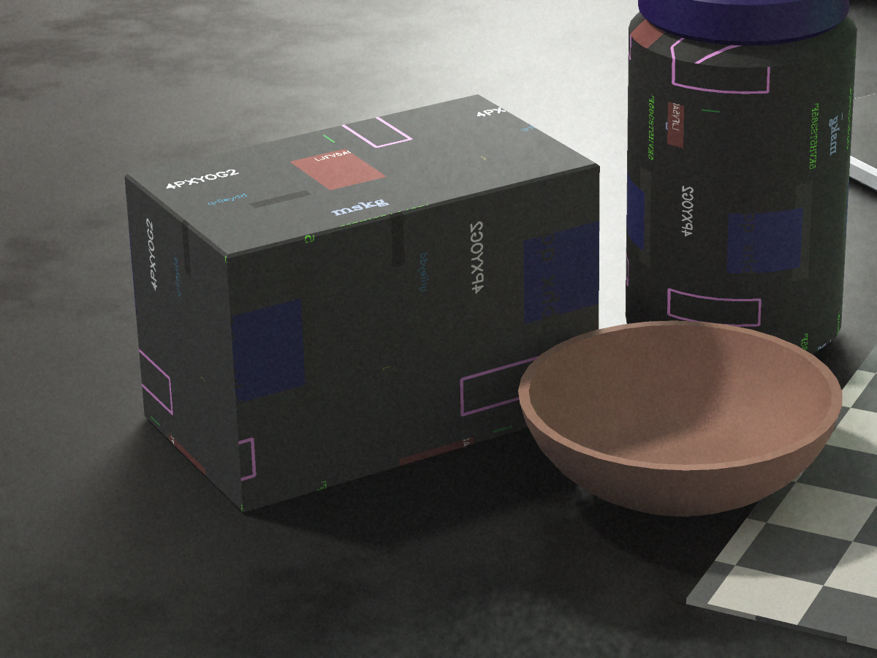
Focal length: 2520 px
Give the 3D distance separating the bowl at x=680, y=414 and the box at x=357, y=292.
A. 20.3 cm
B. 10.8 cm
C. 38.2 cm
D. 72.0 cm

B

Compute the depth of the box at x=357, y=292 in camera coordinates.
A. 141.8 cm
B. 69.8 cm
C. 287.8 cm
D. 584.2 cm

B

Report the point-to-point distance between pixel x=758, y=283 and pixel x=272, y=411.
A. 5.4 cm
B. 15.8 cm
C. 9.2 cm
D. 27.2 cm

B

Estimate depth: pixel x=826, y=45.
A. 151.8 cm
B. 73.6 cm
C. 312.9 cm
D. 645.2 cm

B

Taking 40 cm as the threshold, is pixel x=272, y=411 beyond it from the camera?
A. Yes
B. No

A

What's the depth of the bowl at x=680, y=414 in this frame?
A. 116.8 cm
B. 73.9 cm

B

